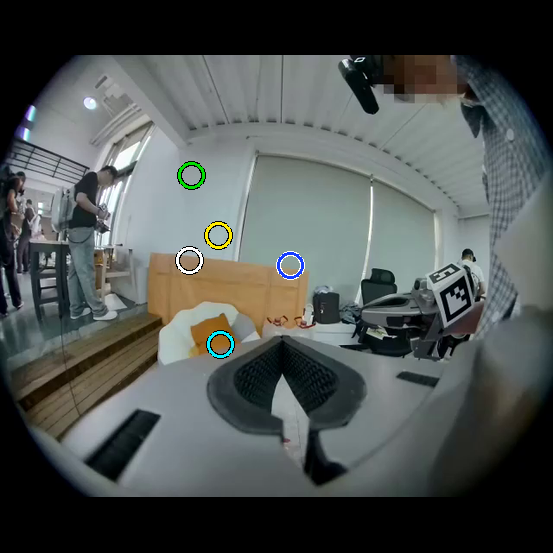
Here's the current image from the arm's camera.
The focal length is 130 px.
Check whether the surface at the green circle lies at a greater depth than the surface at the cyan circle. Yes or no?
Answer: yes
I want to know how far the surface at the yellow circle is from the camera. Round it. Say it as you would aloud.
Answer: one hundred thirty-six centimetres
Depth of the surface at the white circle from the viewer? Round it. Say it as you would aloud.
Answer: one hundred thirty-two centimetres
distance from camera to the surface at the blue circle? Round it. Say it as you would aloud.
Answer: one hundred fifty-nine centimetres
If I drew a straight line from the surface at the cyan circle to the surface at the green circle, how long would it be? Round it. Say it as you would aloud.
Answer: one hundred ninety-nine centimetres
